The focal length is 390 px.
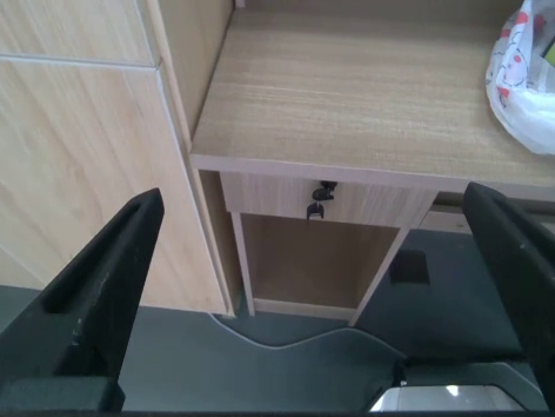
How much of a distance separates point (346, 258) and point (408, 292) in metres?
0.242

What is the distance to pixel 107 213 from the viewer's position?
626mm

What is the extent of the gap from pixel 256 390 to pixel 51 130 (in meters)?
0.787

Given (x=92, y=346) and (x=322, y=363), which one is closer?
(x=92, y=346)

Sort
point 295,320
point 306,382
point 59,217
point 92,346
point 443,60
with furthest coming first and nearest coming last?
point 295,320 → point 306,382 → point 59,217 → point 443,60 → point 92,346

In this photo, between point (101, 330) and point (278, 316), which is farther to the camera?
point (278, 316)

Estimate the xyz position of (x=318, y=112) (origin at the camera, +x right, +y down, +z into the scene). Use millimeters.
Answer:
(53, -124, 508)

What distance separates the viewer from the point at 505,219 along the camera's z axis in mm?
108

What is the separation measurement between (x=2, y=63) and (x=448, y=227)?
23.25 inches

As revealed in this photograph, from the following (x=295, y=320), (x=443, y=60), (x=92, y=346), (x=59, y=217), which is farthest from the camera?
(x=295, y=320)

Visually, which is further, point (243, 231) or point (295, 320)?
point (295, 320)

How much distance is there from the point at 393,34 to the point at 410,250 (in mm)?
742

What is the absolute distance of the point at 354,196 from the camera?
0.524 m

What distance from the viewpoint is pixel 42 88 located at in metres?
0.416

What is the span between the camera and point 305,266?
102.5cm

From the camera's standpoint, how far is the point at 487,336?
3.478ft

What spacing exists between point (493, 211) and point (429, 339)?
1.068 metres

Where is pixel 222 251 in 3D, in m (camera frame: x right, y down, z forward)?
(-0.108, 0.086, 0.770)

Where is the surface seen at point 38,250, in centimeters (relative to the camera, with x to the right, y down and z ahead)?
(-48.8, 8.6, 78.5)

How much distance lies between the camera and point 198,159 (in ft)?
1.550

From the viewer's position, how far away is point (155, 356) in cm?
102.5

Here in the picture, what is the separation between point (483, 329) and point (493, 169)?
785 mm

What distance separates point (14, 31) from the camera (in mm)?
361
